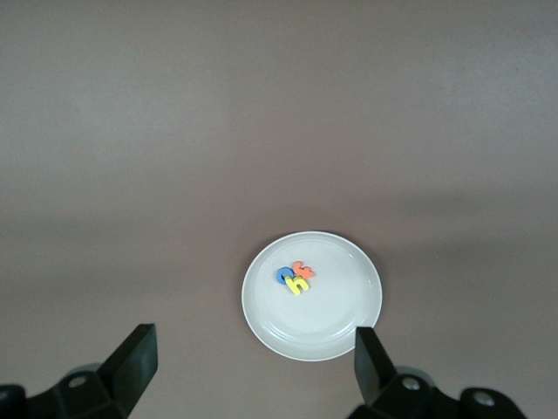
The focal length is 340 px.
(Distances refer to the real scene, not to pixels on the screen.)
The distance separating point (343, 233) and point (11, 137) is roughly 49 centimeters.
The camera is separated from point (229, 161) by 47 centimeters.
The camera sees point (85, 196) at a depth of 48 centimeters.
